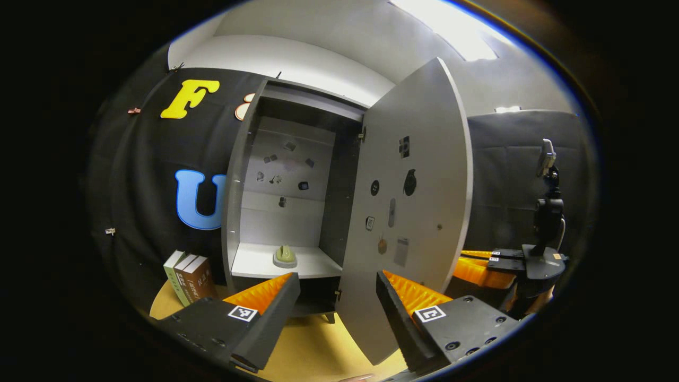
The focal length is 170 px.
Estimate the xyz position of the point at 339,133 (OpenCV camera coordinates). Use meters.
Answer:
(0.008, -0.307, 0.726)

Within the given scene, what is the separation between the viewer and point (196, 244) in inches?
22.35

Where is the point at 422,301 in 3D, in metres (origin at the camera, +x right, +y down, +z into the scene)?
(0.058, 0.083, 0.083)

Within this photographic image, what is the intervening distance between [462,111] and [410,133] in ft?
0.440

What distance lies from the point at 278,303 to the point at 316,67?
1.563 meters

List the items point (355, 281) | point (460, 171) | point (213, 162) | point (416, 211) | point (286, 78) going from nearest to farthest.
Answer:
point (460, 171)
point (416, 211)
point (355, 281)
point (213, 162)
point (286, 78)

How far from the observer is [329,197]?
718 millimetres

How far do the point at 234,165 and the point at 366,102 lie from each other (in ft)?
4.300

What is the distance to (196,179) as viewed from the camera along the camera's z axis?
1.922ft

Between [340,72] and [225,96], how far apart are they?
100.3 centimetres

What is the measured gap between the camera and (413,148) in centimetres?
30.6

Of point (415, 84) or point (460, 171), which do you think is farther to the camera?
point (415, 84)

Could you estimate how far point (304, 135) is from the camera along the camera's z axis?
72.2 cm

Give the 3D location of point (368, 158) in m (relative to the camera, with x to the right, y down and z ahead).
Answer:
(0.087, -0.112, 0.459)

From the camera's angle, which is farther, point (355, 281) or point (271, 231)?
point (271, 231)

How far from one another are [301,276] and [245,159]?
1.516 ft

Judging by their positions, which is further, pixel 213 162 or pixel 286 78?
pixel 286 78

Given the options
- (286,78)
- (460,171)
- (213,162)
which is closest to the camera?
(460,171)

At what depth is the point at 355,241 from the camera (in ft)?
1.508

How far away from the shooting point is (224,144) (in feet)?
2.172

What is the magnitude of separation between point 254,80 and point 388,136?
927 millimetres

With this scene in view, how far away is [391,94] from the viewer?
15.20 inches

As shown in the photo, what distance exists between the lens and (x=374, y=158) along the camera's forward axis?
0.434 metres
